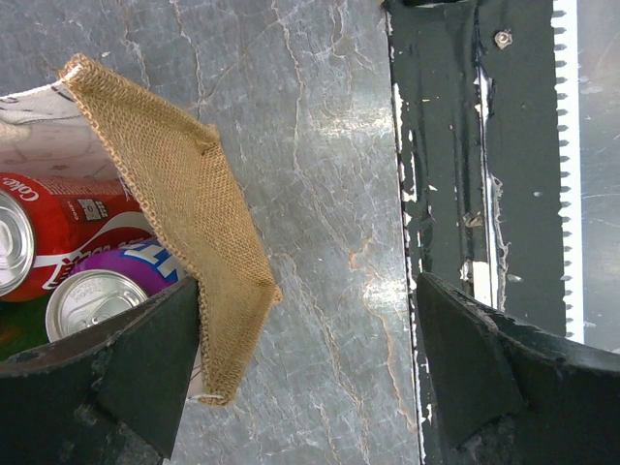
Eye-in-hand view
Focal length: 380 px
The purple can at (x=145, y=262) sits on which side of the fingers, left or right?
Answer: Left.
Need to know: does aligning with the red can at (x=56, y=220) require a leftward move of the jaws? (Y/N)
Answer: Y.
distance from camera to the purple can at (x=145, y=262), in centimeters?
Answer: 18.7 centimeters.
